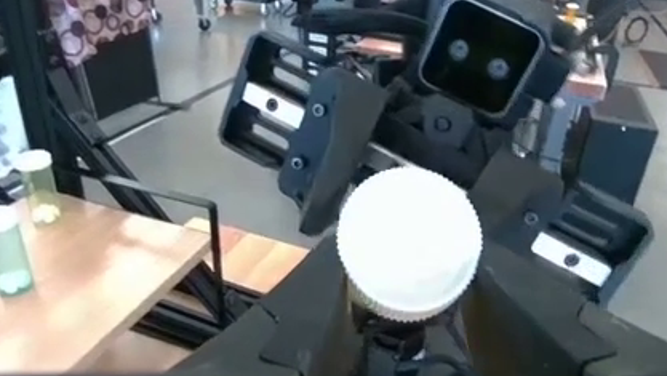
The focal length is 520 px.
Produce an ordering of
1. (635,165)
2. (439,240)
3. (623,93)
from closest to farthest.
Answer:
1. (439,240)
2. (635,165)
3. (623,93)

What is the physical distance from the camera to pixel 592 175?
6.606 ft

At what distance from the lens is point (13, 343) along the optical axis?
34.5 cm

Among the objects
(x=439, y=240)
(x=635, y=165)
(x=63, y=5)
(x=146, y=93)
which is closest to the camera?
(x=439, y=240)

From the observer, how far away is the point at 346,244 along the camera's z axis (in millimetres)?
85

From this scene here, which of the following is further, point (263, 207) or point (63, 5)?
point (63, 5)

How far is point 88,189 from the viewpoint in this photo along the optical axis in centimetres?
52.4

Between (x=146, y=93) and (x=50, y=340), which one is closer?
(x=50, y=340)

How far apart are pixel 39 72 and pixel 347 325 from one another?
0.481 meters

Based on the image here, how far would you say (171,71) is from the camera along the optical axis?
3825 millimetres

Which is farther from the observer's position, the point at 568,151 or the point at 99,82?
the point at 99,82

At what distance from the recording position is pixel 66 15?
2.653 meters

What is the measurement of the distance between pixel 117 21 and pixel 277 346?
329.1 centimetres

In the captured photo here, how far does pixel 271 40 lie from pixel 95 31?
297.3 cm

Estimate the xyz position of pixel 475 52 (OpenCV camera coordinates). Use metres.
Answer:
(0.055, -0.052, 0.195)

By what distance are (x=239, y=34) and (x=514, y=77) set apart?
492.2cm

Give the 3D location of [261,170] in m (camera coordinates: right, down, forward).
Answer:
(-0.345, -0.088, 2.553)

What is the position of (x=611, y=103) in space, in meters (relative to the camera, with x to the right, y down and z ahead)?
(1.179, -0.359, 2.117)

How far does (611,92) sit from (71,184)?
2.358m

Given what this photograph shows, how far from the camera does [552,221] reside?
22.7 cm

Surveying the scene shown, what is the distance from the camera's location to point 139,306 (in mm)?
382

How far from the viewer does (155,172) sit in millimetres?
2503

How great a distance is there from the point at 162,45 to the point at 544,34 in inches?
180.26
